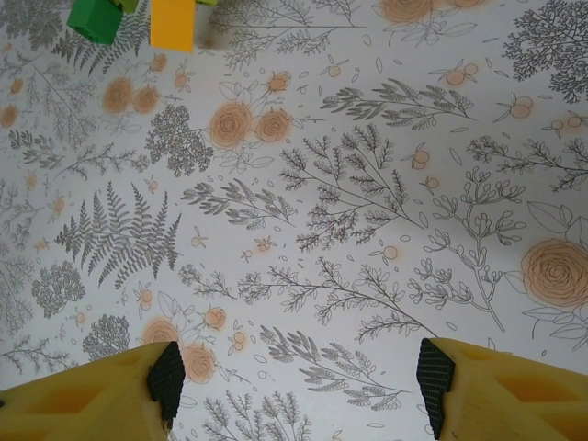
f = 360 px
> Please compare the surface at (43, 72) and the surface at (156, 427) and say which is nearer to the camera. Answer in a sentence.
The surface at (156, 427) is the nearer one.
> Please compare the surface at (112, 47) and the orange brick @ (172, 22) and say which is nearer to the camera. Answer in a sentence.
The orange brick @ (172, 22) is the nearer one.
> Please compare the surface at (252, 214) and the surface at (27, 184) and say which is nearer to the camera. Answer in a sentence.
The surface at (252, 214) is the nearer one.
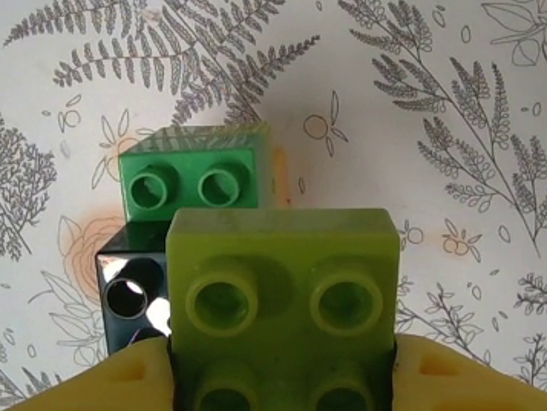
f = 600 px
> Please compare the lime-green brick @ (285, 292) and the dark green brick @ (196, 174) and say which is nearer to the camera. Answer in a sentence.
The lime-green brick is the nearer one.
> Please compare the surface at (199, 121) and the shiny black brick @ (134, 292) and say which is nearer to the camera. Answer in a sentence.
The shiny black brick @ (134, 292) is the nearer one.
> Please compare the surface at (389, 117) and the surface at (0, 293) and say which is nearer to the camera. Answer in a sentence.
The surface at (389, 117) is the nearer one.
